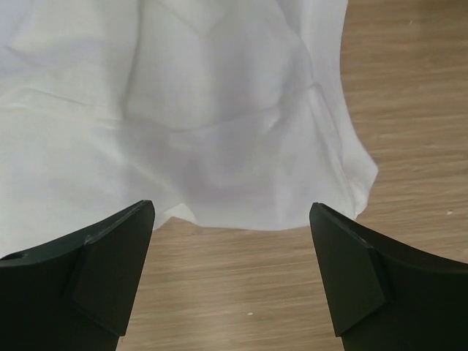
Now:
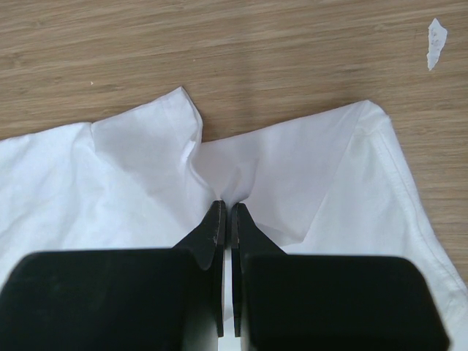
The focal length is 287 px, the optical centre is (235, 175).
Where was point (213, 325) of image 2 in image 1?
on the gripper
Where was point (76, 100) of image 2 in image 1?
out of view
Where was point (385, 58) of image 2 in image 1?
out of view
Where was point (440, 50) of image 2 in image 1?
out of view
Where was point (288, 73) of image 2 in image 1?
out of view
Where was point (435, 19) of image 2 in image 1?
out of view
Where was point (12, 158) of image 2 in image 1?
out of view
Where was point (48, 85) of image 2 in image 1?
out of view
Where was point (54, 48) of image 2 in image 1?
out of view
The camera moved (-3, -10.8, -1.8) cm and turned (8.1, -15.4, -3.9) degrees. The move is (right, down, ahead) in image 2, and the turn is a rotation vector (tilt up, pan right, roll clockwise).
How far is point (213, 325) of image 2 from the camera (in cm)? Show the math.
Same point in image 1: it moves with the camera, so can't triangulate
Depth ≈ 6.8 cm
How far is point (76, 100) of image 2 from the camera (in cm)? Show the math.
Same point in image 1: out of view, so can't triangulate
Depth ≈ 22.9 cm
